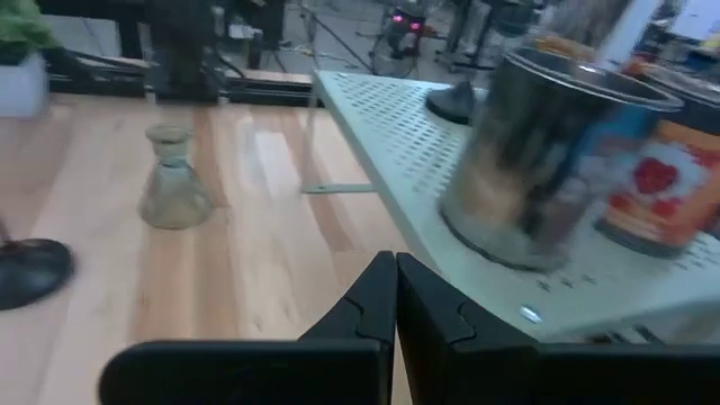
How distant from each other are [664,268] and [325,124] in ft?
1.715

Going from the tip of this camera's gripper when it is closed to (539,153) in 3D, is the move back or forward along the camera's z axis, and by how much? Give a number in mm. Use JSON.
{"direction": "forward", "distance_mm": 45}

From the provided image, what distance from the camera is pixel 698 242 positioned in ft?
0.779

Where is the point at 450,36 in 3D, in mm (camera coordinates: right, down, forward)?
(1024, -1936, 4194)

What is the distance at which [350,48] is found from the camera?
11.530ft

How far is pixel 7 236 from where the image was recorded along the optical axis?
0.318 meters

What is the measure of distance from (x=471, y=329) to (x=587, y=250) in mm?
185

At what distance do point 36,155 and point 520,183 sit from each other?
50.6cm

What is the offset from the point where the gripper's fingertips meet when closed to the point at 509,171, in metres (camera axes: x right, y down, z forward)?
(0.056, -0.033, 0.056)

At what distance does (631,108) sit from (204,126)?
53.6 cm

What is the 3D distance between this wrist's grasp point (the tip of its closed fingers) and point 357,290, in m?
0.034

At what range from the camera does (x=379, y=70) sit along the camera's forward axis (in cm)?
342.6

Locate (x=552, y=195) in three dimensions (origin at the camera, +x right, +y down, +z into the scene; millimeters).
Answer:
(84, -4, 160)

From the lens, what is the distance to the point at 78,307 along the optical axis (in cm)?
27.7

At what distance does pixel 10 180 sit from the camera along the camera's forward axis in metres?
0.371

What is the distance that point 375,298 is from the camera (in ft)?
0.242

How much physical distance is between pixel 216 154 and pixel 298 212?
6.15 inches

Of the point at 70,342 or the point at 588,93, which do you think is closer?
the point at 588,93

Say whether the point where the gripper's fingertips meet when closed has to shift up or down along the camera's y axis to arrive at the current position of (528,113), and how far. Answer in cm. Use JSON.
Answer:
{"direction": "up", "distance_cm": 5.7}

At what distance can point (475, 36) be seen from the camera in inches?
165.63

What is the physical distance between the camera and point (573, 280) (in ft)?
0.604

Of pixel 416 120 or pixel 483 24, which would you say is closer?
pixel 416 120

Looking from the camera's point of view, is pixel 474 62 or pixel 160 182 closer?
pixel 160 182

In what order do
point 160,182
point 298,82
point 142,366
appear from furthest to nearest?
point 298,82, point 160,182, point 142,366

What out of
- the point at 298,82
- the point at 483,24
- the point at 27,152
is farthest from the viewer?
the point at 483,24

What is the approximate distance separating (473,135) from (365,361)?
0.548 ft

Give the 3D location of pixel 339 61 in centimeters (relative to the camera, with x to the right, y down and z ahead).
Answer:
(-20.7, -131.6, 335.2)
